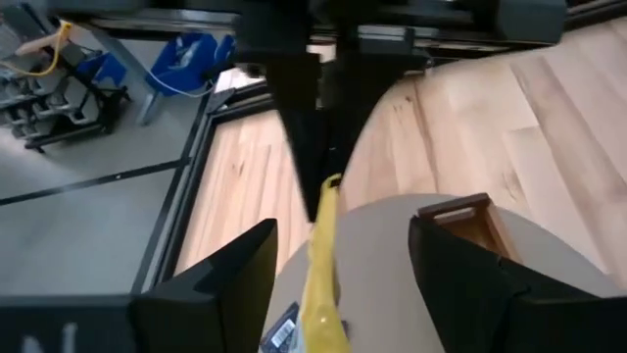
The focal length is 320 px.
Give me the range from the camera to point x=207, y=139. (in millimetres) 618
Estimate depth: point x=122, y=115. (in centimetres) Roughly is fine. 272
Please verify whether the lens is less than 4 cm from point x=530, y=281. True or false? False.
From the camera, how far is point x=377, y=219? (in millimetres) 404
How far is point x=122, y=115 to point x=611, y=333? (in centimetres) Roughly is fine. 323
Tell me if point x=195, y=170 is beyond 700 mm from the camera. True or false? False.
